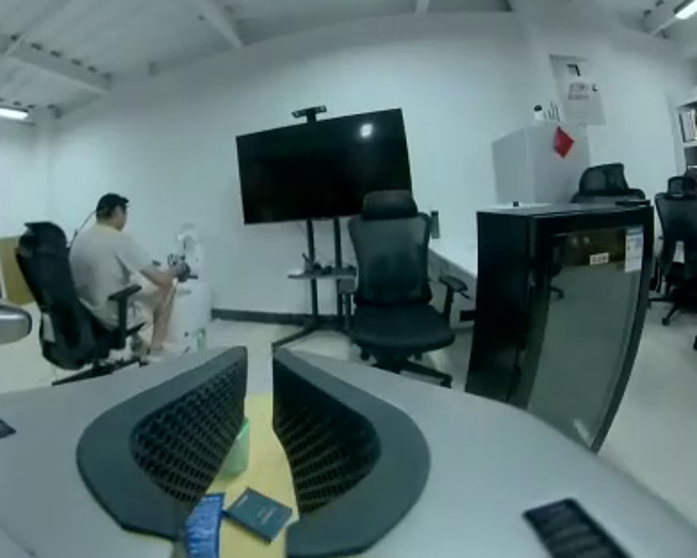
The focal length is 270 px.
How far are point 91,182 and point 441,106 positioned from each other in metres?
6.274

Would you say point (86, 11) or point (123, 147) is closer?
point (86, 11)

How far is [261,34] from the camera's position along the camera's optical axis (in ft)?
9.591

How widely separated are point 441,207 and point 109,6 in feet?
17.518

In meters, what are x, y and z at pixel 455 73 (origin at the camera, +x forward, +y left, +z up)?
(3.211, -1.712, 2.707)

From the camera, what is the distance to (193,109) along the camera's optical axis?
3.160 metres

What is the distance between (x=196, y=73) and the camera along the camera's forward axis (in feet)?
9.901

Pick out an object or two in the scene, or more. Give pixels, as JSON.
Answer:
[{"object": "dark box", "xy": [261, 514]}, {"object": "cup", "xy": [239, 453]}]

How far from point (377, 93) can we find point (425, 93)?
67.2 centimetres

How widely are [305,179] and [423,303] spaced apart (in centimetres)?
175.8

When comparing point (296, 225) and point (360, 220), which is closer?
point (360, 220)

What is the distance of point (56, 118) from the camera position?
2.972m

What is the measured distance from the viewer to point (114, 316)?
5.916 ft

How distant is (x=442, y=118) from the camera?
335.5 centimetres

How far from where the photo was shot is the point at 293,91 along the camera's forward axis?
3195 mm

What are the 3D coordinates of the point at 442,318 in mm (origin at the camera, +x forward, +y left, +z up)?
(2381, -790, -334)

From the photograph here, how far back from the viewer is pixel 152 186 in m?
3.390
